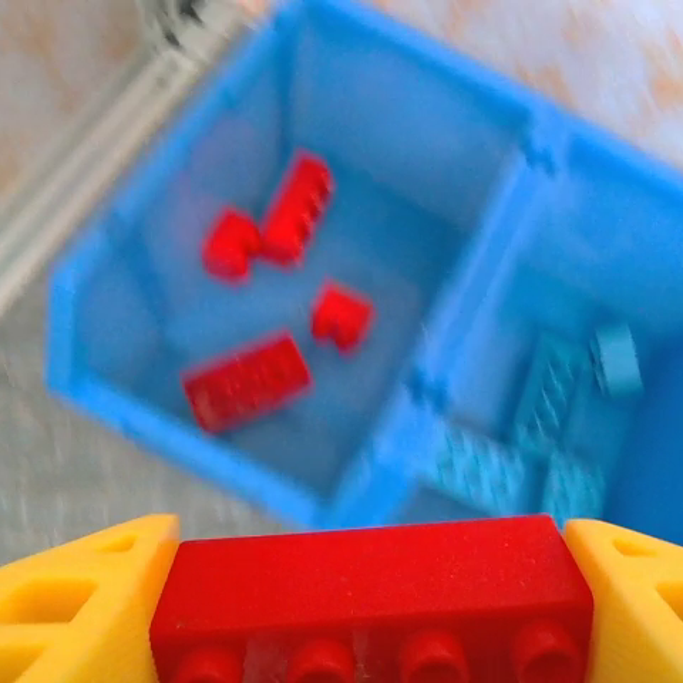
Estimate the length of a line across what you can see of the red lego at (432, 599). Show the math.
True span ≈ 5.6 cm
Edges: (158, 599), (592, 599)
Span in the image = 592 - 158 = 434 px
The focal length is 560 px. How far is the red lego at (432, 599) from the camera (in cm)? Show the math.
Depth = focal length × true span / span in the image = 560 × 5.6 / 434 = 7.2 cm
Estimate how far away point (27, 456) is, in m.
0.295
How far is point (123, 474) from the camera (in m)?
0.300
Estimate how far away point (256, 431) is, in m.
0.316
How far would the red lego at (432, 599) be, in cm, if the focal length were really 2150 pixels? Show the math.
Depth = focal length × true span / span in the image = 2150 × 5.6 / 434 = 27.7 cm
